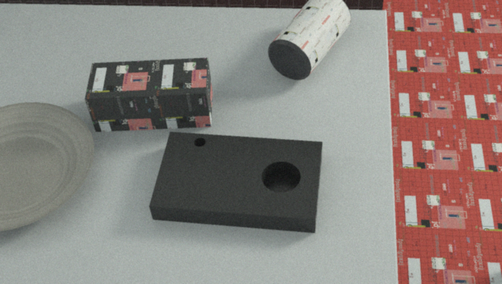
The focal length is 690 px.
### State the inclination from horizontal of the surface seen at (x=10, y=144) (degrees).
Around 0 deg

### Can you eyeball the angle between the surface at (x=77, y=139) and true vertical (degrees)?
Around 59 deg

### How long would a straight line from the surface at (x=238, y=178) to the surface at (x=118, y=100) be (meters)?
Around 0.183 m

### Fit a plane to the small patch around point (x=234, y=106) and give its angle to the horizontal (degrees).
Around 0 deg

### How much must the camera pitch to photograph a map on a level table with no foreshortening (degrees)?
Around 41 deg

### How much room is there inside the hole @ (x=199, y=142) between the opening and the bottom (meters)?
Around 0.011 m

